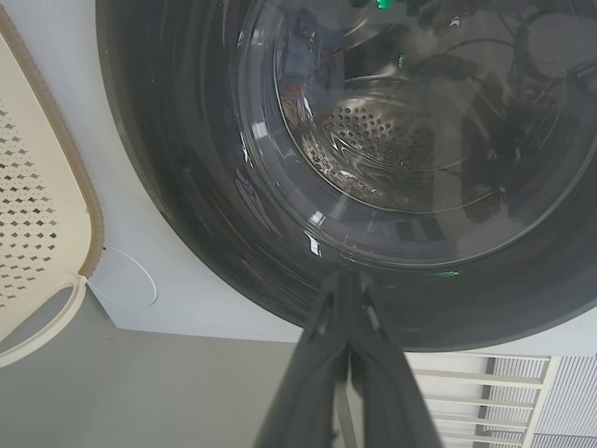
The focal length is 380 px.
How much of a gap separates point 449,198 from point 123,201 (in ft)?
1.106

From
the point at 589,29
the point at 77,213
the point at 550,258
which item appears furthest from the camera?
the point at 77,213

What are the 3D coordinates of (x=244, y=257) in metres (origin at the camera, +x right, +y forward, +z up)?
(-0.048, 0.375, -0.031)

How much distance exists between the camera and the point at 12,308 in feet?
1.247

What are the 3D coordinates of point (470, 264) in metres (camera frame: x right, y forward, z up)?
(0.160, 0.340, -0.038)

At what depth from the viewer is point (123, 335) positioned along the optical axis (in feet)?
2.048

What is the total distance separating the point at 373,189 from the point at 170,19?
0.701 feet

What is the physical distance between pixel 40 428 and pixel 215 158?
0.420 meters

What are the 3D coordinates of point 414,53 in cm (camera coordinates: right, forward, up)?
(9.0, 28.5, 13.3)

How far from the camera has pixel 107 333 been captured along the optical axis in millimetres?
597

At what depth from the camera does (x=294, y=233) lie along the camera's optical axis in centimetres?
37.1

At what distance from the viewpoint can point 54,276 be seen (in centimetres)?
40.9

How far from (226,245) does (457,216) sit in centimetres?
21.6

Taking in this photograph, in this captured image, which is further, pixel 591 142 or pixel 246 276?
pixel 246 276

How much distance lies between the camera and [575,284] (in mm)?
298

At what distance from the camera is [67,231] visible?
1.388 feet

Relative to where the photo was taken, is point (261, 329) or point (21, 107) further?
point (261, 329)

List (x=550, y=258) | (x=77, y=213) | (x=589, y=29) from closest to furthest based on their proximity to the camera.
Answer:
1. (x=589, y=29)
2. (x=550, y=258)
3. (x=77, y=213)

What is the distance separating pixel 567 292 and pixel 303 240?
0.796 ft

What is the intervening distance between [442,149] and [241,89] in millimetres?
175

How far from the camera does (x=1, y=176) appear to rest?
16.32 inches

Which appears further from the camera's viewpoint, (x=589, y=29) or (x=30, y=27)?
(x=30, y=27)

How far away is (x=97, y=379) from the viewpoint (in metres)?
0.579
